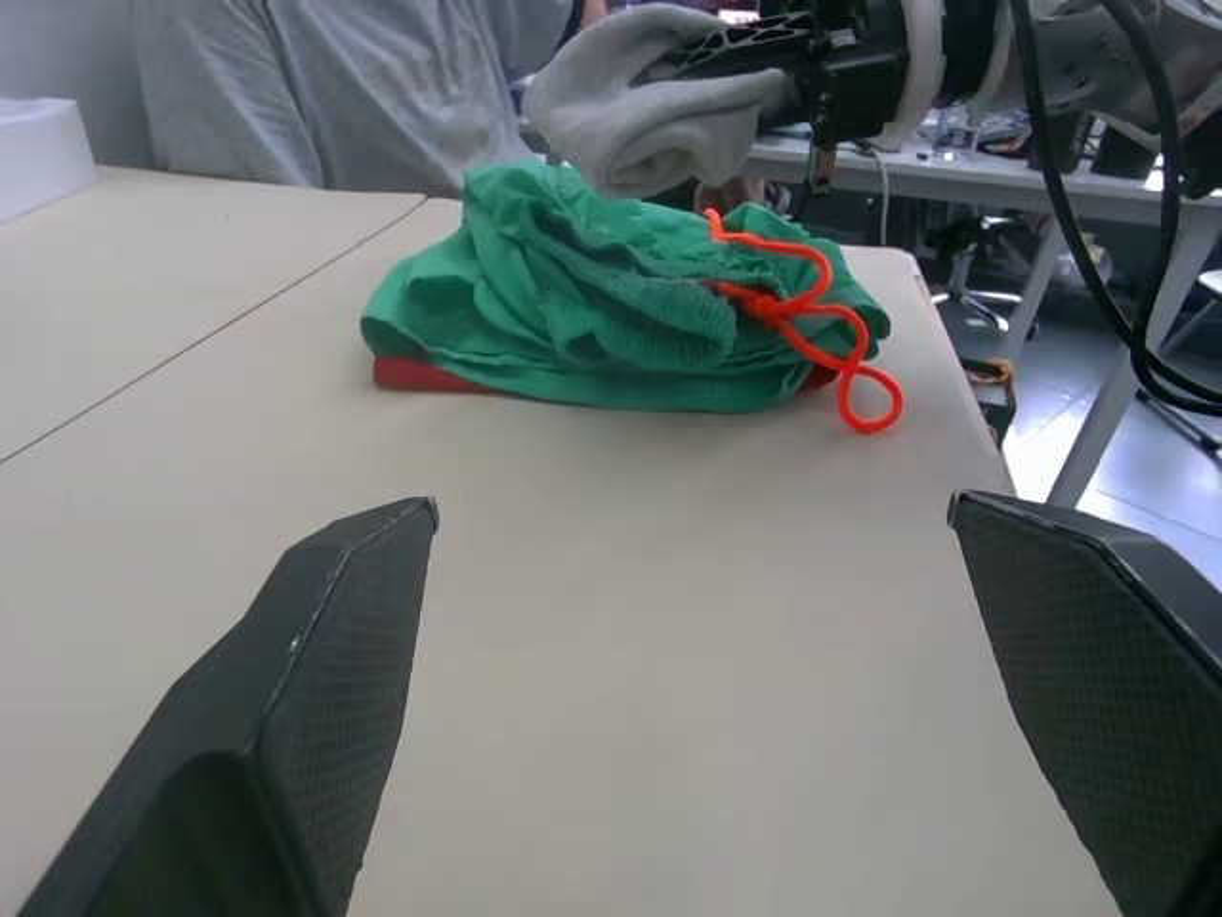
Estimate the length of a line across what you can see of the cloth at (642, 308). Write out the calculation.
Actual size ≈ 19.1 cm
Endpoints: (429, 250), (795, 351)
Apparent size = √((795 − 429)² + (351 − 250)²) = 380 px
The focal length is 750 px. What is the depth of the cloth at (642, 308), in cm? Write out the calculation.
Distance from the camera = focal length × actual size ÷ apparent size = 750 × 19.1 ÷ 380 = 37.7 cm
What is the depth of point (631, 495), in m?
0.31
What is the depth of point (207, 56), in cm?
69.9
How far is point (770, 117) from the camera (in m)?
0.30
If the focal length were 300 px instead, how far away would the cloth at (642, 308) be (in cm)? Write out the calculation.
Distance from the camera = focal length × actual size ÷ apparent size = 300 × 19.1 ÷ 380 = 15.1 cm
